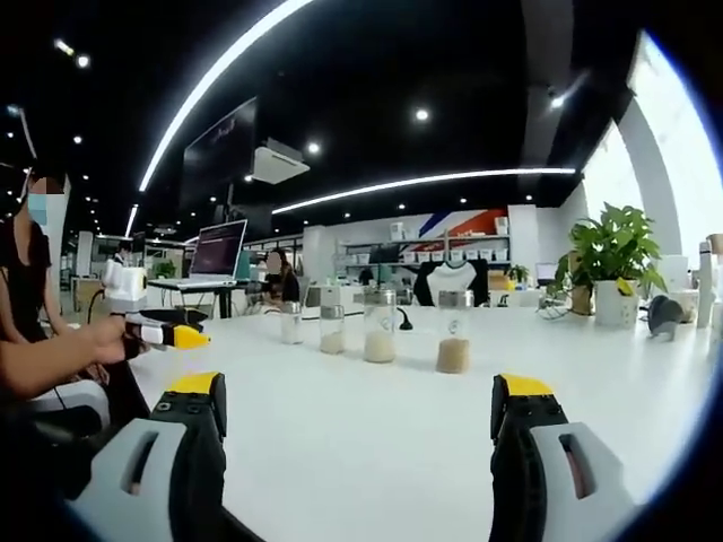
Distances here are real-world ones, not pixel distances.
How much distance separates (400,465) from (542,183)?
225.70 inches

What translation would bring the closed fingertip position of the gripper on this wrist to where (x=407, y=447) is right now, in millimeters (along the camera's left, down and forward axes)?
(-29, 92, 27)

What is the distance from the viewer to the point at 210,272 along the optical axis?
0.839m

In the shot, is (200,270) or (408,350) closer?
(408,350)

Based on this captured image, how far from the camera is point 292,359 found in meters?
0.381

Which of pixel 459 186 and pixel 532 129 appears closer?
pixel 532 129

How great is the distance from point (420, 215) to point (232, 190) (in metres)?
5.296

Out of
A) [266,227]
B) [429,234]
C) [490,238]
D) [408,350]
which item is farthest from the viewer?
[429,234]

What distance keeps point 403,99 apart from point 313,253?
177.44 inches

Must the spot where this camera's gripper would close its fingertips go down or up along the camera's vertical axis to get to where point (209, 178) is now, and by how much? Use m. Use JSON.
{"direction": "up", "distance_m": 0.434}

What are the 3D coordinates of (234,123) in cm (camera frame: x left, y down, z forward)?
(50.0, -59.0, 72.9)

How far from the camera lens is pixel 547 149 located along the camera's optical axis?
2.583 metres

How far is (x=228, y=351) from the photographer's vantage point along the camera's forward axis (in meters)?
0.384

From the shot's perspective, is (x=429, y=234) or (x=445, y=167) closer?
(x=445, y=167)

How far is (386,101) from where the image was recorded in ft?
7.792

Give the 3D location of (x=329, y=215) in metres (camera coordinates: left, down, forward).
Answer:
(0.808, -1.507, 6.359)

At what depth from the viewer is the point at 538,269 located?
2518 millimetres

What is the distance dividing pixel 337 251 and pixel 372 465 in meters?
6.393

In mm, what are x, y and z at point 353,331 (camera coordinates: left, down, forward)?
(16, 165, 629)

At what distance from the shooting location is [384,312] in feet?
1.237

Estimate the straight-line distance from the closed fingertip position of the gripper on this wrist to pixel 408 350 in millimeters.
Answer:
344

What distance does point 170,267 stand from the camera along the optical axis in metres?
2.499

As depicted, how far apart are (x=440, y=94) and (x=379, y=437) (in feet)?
10.210

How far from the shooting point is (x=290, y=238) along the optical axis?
6.260 meters

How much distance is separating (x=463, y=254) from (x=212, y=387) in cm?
530.7

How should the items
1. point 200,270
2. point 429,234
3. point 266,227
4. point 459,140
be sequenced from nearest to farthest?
1. point 200,270
2. point 266,227
3. point 459,140
4. point 429,234

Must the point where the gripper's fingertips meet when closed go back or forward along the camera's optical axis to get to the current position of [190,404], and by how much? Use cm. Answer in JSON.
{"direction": "back", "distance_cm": 6.2}
